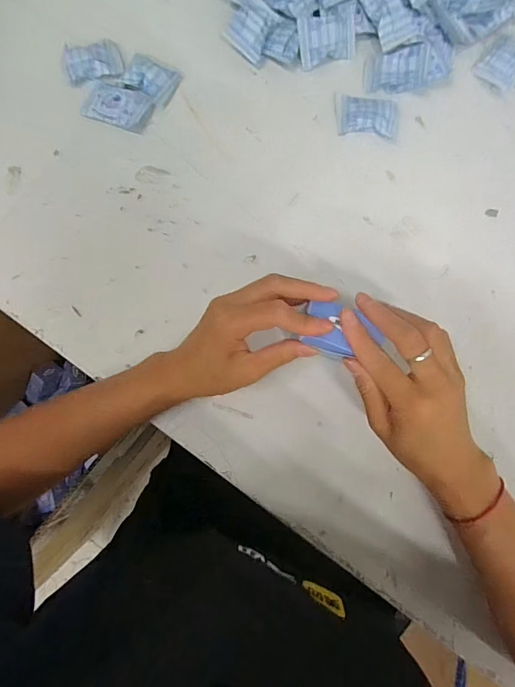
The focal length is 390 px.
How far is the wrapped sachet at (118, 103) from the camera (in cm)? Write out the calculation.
Edge pixels: (87, 95), (151, 117)
Physical size ≈ 6.8 cm
Apparent size = √((151 − 87)² + (117 − 95)²) = 68 px
Distance from the camera = focal length × physical size ÷ apparent size = 390 × 6.8 ÷ 68 = 39.0 cm
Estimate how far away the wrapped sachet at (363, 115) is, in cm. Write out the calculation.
Edge pixels: (336, 114), (398, 121)
Physical size ≈ 6.4 cm
Apparent size = √((398 − 336)² + (121 − 114)²) = 62 px
Distance from the camera = focal length × physical size ÷ apparent size = 390 × 6.4 ÷ 62 = 40.3 cm
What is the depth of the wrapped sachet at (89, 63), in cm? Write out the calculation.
Edge pixels: (64, 68), (122, 55)
Physical size ≈ 6.0 cm
Apparent size = √((122 − 64)² + (68 − 55)²) = 59 px
Distance from the camera = focal length × physical size ÷ apparent size = 390 × 6.0 ÷ 59 = 39.7 cm
